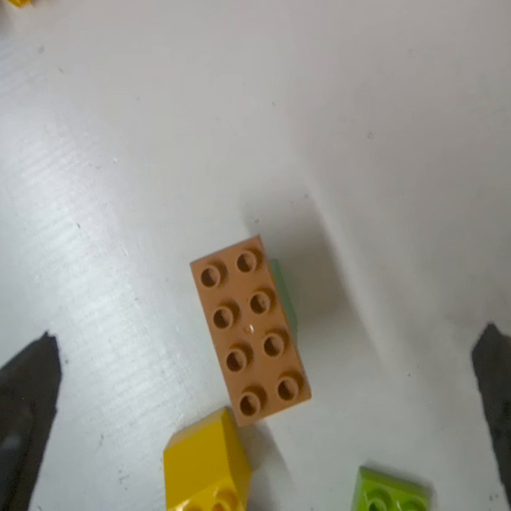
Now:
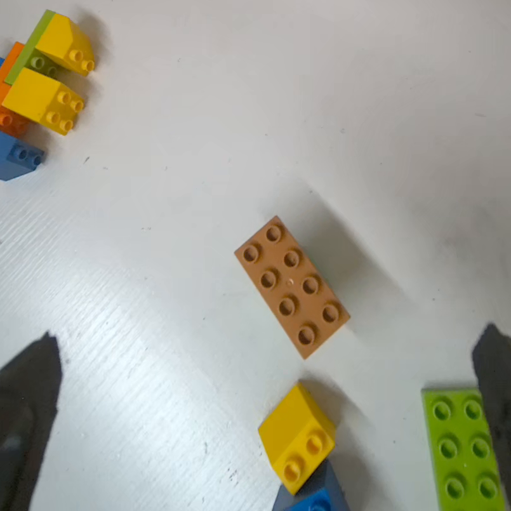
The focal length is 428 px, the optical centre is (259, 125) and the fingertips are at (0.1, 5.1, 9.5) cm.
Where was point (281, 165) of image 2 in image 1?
[278, 153]
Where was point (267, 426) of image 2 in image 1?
[173, 452]
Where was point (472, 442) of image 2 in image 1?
out of view
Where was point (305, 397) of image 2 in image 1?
[227, 431]
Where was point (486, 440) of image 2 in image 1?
out of view
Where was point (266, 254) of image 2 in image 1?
[231, 282]
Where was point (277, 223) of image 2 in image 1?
[256, 247]
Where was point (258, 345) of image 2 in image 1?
[188, 349]
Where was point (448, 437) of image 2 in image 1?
out of view
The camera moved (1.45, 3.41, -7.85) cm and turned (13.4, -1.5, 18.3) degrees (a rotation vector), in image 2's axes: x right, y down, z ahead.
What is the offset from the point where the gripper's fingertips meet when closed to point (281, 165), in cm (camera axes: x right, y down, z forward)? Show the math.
Same point in image 1: (278, 153)
Lens distortion: small
With the camera's turn undone = (278, 153) rotated by (-13.4, 1.5, -18.3) degrees = (315, 246)
Parallax in y = 246 - 165 = 81 px
Pixels from centre = 246 - 125 = 121 px
Depth = (focal length · move down - pixels from centre · move ahead) / parallax = (428 · 3.41 - 121 · (-7.85)) / 81 = (1459.48 - (-949.85)) / 81 = 2409.33 / 81 = 29.7 cm
Right of the camera ≈ 1.6 cm
Down from the camera ≈ 2.6 cm
Offset = (right, down, depth) - fingertips = (1.6, 2.6, 29.7) - (0.1, 5.1, 9.5) = (1.5, -2.5, 20.2) cm
Is that point where the fingertips would close? no
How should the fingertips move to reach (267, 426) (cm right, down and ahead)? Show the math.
Same point in image 1: (173, 452)
Lens distortion: small
With the camera's turn undone = (173, 452) rotated by (-13.4, 1.5, -18.3) degrees = (317, 660)
Parallax in y = 660 - 426 = 234 px
Pixels from centre = 660 - 125 = 535 px
Depth = (focal length · move down - pixels from centre · move ahead) / parallax = (428 · 3.41 - 535 · (-7.85)) / 234 = (1459.48 - (-4199.75)) / 234 = 5659.23 / 234 = 24.2 cm
Right of the camera ≈ 0.5 cm
Down from the camera ≈ 15.9 cm
Offset = (right, down, depth) - fingertips = (0.5, 15.9, 24.2) - (0.1, 5.1, 9.5) = (0.4, 10.8, 14.7) cm
Is that point where the fingertips would close? no
